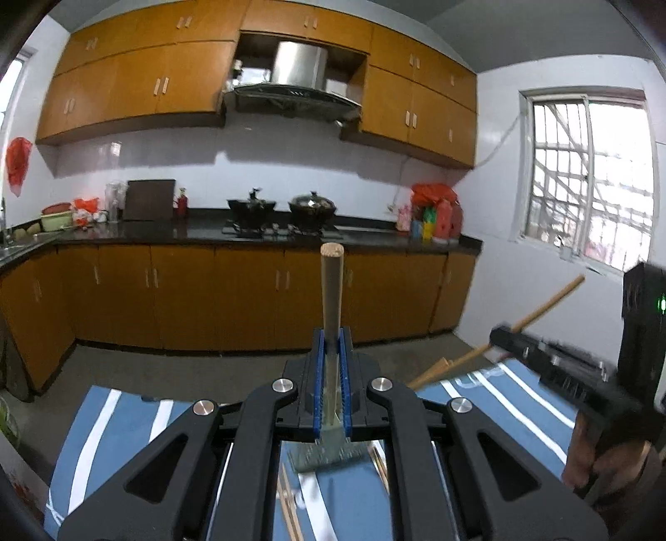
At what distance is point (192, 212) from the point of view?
1631mm

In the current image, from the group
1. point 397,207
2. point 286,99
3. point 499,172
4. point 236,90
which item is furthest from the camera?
point 397,207

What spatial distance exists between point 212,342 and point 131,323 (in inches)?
21.42

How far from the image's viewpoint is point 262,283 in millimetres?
1397

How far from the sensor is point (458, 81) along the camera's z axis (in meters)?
1.569

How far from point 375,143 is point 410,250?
0.874m

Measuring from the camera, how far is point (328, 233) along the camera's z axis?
1.672 metres

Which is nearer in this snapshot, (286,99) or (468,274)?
(286,99)

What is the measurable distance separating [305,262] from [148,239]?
0.900 meters

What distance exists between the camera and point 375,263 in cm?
159.6

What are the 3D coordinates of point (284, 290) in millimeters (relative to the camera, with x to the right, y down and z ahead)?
(-274, 119, 1454)

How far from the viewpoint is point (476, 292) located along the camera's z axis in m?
1.909

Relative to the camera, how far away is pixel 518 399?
1.611 feet

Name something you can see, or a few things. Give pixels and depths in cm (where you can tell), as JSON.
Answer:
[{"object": "kitchen counter", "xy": [200, 233], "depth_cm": 129.0}, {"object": "wooden-handled utensil", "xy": [332, 287]}]

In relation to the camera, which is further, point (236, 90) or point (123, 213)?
point (123, 213)

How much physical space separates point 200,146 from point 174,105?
1.489ft

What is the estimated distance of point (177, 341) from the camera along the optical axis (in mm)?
1323

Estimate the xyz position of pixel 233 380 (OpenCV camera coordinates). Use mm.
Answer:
(-560, 627, 1288)
